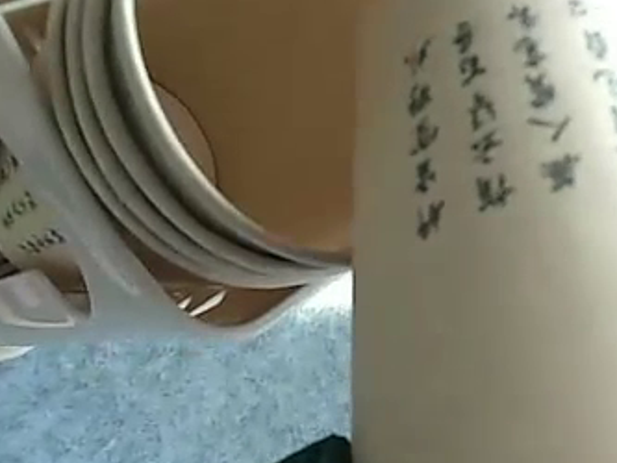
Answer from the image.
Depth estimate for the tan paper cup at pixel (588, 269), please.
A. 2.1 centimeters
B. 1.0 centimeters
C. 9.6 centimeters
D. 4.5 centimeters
C.
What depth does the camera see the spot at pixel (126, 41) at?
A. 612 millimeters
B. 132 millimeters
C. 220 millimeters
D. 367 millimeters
B.
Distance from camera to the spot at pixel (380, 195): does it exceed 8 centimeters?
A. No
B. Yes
B.
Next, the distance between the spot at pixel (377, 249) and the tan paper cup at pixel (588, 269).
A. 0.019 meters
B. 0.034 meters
B.
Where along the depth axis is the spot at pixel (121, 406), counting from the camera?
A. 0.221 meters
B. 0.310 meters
B.
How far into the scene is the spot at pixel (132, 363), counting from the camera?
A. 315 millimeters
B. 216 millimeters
A.
